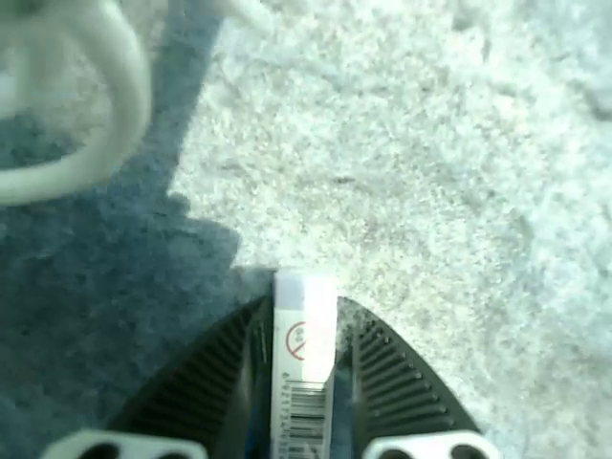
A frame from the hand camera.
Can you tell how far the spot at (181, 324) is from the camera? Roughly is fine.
It's roughly 119 millimeters from the lens.
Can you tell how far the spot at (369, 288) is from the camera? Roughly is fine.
Approximately 120 millimeters.
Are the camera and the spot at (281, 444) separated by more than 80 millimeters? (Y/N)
Y
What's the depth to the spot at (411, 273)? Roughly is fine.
Around 120 millimeters.
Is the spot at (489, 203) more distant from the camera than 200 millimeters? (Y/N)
N
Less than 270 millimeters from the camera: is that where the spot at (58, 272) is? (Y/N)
Y
